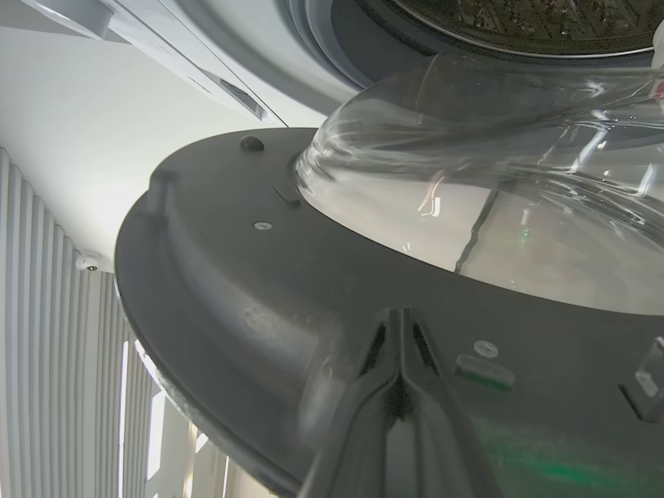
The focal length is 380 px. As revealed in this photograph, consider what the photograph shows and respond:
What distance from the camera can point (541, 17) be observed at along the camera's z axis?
0.36 meters

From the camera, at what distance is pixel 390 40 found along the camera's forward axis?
30.4 cm

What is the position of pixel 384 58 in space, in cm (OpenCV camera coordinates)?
(4.3, -15.5, 30.0)

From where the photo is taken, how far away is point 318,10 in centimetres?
20.7

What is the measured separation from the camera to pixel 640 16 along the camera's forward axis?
31.7 centimetres

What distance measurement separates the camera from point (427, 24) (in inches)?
12.70

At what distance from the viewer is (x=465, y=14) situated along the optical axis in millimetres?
342

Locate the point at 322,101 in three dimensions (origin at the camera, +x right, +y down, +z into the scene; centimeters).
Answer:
(-0.8, -14.3, 36.6)

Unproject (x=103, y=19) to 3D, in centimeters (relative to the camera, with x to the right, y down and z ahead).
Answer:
(-15.3, -15.5, 27.0)

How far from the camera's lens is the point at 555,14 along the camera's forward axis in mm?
361

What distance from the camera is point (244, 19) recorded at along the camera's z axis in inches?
9.20

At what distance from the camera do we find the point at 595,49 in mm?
332
